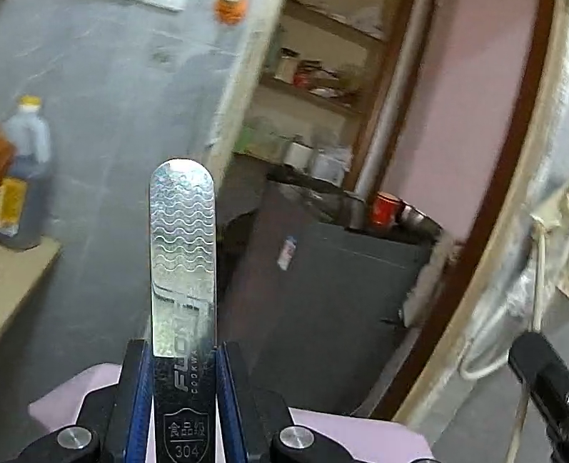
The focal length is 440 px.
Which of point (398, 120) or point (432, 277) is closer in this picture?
point (432, 277)

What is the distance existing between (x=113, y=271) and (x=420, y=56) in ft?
5.701

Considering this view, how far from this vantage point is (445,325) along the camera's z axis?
1.078 m

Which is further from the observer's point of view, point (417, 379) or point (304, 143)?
point (304, 143)

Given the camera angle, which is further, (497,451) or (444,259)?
(444,259)

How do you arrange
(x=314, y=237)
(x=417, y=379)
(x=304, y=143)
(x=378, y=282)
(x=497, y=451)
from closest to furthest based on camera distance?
(x=497, y=451), (x=417, y=379), (x=314, y=237), (x=378, y=282), (x=304, y=143)

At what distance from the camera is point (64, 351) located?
2.640 ft

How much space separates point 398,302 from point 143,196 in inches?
37.68

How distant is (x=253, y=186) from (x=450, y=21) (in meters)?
1.221

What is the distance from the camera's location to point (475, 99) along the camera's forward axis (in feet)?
4.775

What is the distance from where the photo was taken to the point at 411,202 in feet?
5.692

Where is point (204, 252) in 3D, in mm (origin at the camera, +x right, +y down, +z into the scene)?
(-23, 6, 126)

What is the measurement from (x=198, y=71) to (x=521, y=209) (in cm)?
78.7

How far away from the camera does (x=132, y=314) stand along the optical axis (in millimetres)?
820

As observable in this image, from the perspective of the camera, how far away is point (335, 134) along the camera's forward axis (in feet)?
7.332

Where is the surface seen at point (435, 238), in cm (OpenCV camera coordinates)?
(51.2, 2.0, 141.8)

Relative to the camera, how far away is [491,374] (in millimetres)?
1022

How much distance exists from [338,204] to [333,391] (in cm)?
65.9

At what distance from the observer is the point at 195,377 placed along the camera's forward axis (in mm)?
114

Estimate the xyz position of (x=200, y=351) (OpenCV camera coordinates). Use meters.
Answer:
(-0.023, 0.034, 0.118)

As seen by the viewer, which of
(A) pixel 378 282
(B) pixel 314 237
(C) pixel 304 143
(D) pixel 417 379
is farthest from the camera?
(C) pixel 304 143

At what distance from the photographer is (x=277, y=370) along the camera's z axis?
137.2 cm

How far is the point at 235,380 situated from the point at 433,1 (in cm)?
223.0
